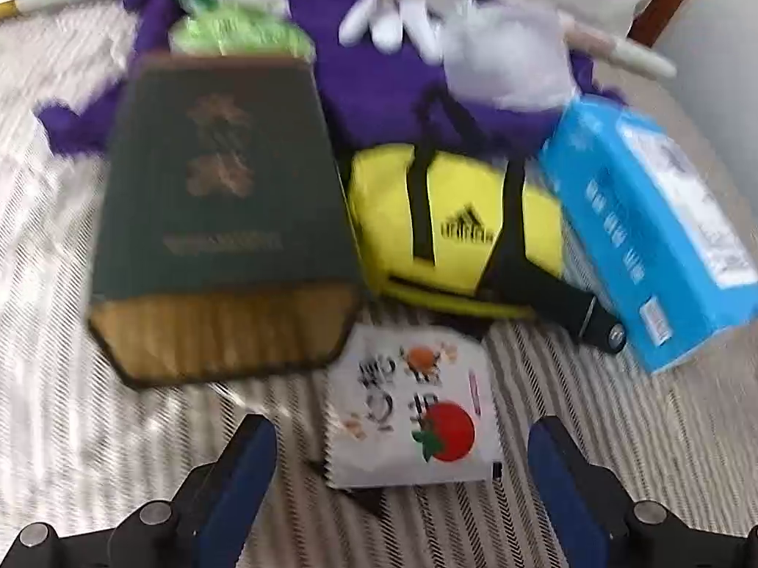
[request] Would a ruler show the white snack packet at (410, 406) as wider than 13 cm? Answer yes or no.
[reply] No.
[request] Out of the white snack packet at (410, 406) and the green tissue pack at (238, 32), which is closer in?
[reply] Should be the white snack packet.
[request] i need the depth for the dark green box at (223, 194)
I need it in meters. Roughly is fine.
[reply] 0.12 m.
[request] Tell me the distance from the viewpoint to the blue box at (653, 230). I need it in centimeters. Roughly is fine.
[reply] Somewhere near 20 cm.
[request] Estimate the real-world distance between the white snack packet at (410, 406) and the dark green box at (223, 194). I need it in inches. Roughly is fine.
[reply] The distance is about 4 in.
